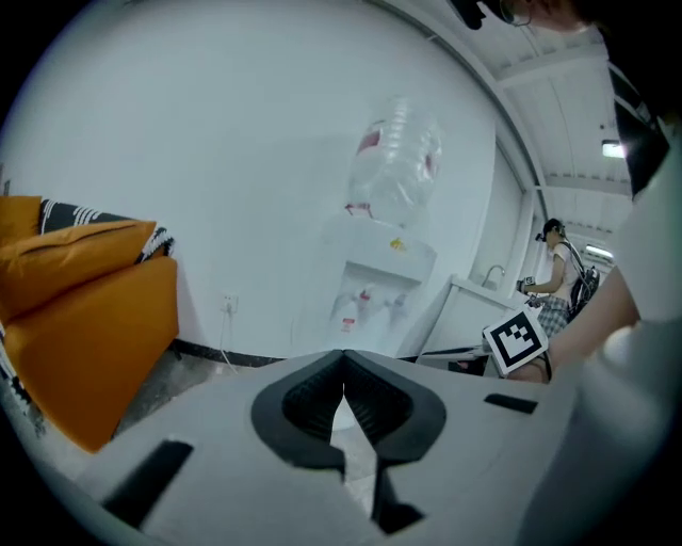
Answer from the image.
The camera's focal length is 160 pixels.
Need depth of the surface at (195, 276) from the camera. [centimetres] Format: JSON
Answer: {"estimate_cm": 53.3}
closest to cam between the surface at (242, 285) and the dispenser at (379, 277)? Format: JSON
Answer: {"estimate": "dispenser at (379, 277)"}
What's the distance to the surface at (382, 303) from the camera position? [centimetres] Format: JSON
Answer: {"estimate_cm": 40.6}
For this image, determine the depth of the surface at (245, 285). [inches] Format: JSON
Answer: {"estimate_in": 24.2}
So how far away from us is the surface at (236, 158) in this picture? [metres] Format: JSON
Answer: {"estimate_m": 0.465}
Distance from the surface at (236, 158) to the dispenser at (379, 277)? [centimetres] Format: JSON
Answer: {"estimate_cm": 66.3}
